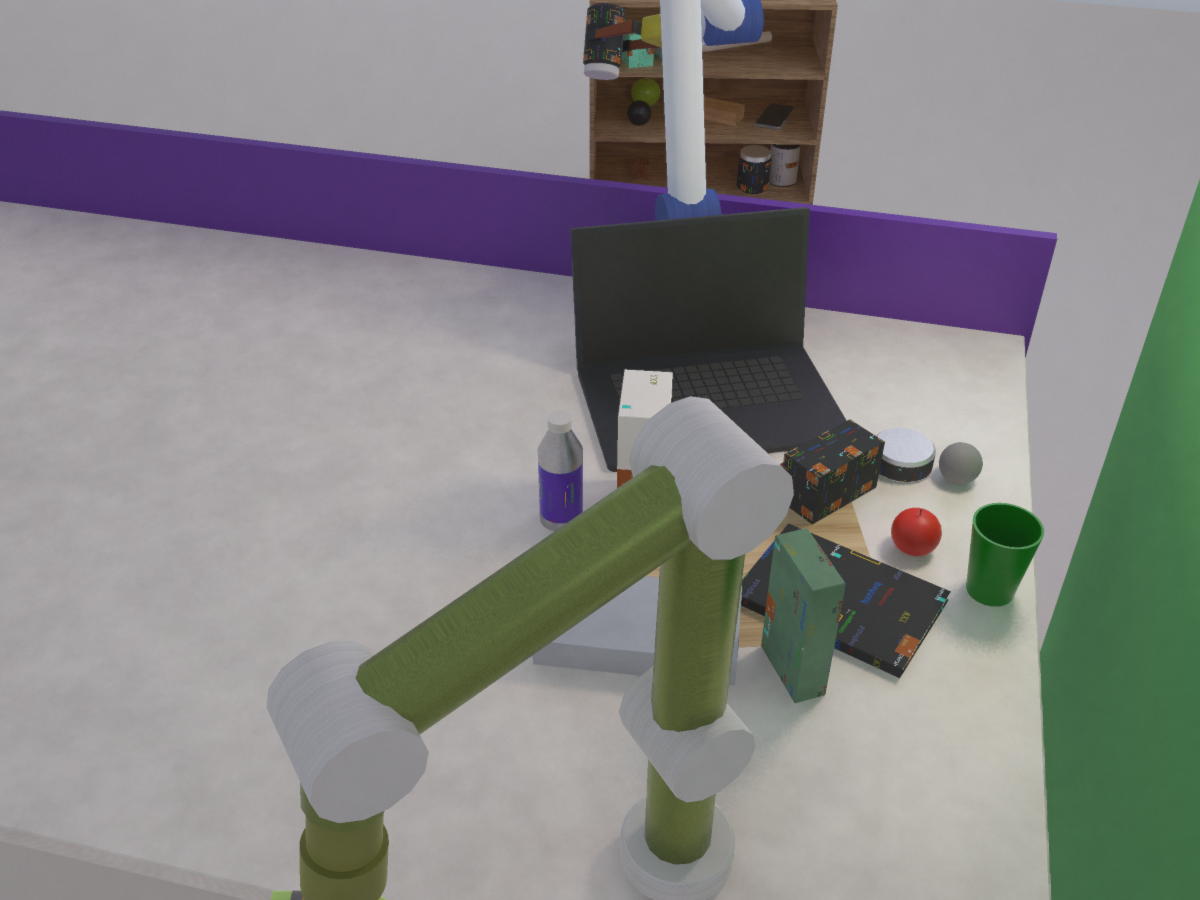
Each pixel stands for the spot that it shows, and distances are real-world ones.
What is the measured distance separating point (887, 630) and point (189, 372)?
3.583ft

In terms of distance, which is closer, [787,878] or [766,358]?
[787,878]

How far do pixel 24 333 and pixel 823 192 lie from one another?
102.67 inches

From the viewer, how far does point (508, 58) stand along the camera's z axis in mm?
4750

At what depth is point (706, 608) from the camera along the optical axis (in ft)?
3.091

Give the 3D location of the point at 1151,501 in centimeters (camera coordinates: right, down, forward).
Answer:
(77.8, 7.3, 172.6)

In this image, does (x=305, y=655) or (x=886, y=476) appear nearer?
(x=305, y=655)

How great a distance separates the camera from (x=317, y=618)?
1.448m

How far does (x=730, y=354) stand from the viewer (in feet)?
6.130

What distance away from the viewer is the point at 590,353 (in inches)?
71.88

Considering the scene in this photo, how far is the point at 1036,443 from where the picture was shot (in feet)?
9.414

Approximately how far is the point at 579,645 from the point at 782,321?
715 mm

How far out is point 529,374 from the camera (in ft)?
6.051

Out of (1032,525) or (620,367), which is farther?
(620,367)

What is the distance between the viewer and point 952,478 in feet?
5.333

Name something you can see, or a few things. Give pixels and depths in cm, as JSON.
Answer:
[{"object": "cup", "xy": [998, 562], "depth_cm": 141.6}, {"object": "ball", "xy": [960, 463], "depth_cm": 161.2}]

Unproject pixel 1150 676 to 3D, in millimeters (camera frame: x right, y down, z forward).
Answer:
(719, 296, 1597)

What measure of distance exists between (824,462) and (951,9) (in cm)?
430.1
